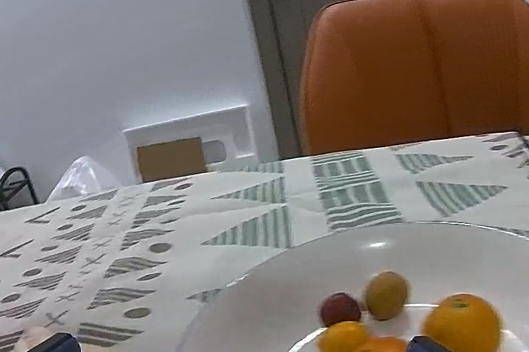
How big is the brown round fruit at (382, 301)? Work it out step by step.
True span ≈ 2.6 cm
Endpoints: (374, 317), (397, 274)
Span in pixels = √((397 - 374)² + (317 - 274)²) = 49 px
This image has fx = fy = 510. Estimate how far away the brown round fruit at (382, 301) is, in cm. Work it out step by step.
Distance = focal length × true span / span in pixels = 510 × 2.6 / 49 = 27.1 cm
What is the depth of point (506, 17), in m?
0.691
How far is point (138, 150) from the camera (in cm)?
179.5
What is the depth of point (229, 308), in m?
0.264
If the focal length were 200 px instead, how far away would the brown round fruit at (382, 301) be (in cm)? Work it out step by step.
Distance = focal length × true span / span in pixels = 200 × 2.6 / 49 = 10.6 cm
